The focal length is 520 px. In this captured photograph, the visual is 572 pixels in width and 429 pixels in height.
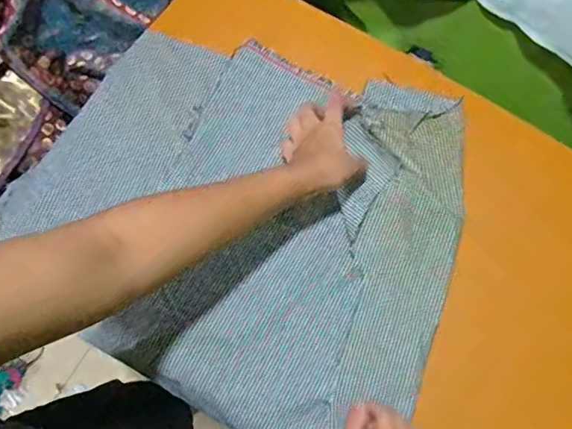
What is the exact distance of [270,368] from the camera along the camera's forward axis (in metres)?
0.59

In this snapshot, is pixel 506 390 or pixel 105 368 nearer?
pixel 506 390

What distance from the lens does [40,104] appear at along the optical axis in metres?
0.74

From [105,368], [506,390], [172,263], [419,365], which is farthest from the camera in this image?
[105,368]

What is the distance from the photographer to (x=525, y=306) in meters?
0.78

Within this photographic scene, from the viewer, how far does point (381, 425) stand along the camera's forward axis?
460 millimetres

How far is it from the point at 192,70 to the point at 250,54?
0.07 metres

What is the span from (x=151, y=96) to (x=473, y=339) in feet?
1.94

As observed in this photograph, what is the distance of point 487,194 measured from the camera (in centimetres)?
81.6

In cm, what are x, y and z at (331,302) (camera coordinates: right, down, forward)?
(5.2, 10.2, 59.7)

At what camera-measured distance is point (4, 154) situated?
75.0cm

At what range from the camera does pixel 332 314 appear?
0.59 meters

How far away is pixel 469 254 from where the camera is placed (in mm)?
828

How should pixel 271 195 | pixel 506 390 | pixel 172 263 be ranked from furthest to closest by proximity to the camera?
pixel 506 390
pixel 271 195
pixel 172 263

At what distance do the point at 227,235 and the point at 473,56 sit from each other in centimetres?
69.0

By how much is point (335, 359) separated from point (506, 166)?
1.388 feet

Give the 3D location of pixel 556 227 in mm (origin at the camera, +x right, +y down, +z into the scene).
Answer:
(395, 20, 769)

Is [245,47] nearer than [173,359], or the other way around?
[173,359]

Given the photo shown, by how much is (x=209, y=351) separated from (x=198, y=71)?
343 millimetres

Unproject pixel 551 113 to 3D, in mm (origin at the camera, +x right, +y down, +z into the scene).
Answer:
(455, -171, 919)

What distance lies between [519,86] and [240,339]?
670mm

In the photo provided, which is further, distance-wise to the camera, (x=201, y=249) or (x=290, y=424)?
(x=290, y=424)

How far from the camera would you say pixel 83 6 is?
2.325 ft
